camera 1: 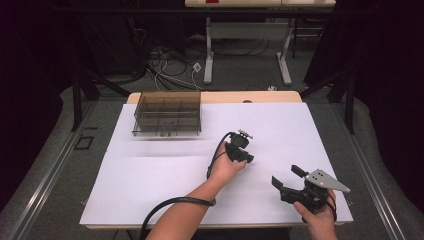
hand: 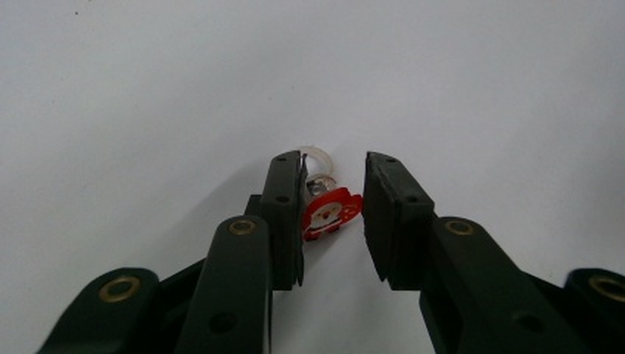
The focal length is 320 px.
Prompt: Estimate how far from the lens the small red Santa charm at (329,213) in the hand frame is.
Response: 9.6 cm

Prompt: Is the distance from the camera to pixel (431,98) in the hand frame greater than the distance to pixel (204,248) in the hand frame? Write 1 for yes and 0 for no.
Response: 1

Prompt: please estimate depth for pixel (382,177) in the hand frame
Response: 8.5 cm

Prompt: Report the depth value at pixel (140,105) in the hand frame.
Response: 11.5 cm

